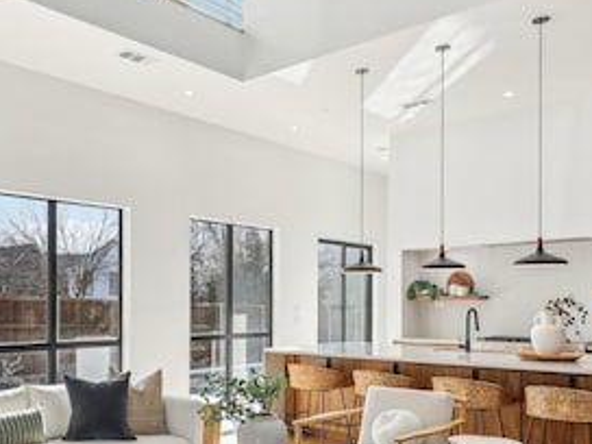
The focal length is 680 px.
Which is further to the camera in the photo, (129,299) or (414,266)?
(414,266)

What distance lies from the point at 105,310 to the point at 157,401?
2204 mm

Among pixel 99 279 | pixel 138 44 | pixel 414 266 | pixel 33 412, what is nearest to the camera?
pixel 33 412

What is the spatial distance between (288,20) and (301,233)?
3.51 metres

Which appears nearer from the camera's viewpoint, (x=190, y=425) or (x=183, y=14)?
(x=190, y=425)

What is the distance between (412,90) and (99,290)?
141 inches

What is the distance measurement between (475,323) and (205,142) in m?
3.83

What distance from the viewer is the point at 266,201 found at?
8427 millimetres

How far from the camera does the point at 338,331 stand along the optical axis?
9895 millimetres

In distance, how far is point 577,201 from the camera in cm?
746

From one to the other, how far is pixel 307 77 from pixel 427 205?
283 cm

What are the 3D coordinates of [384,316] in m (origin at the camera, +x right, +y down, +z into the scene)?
(1.23, 1.39, 9.94)

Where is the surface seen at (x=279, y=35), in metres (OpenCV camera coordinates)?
(-0.17, -1.58, 6.07)

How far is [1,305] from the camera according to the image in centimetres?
562

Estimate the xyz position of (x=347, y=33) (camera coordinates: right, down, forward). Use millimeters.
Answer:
(370, -1475, 5681)

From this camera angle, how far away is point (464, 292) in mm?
8518

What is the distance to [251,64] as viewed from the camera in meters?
6.27

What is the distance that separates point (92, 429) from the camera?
4131 mm

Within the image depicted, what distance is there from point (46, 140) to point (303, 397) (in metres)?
3.30

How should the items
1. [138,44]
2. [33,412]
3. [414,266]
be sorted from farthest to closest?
[414,266]
[138,44]
[33,412]

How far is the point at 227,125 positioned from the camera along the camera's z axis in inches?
306

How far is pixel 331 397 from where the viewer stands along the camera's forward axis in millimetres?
6097

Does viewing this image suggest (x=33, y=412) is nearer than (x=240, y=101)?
Yes
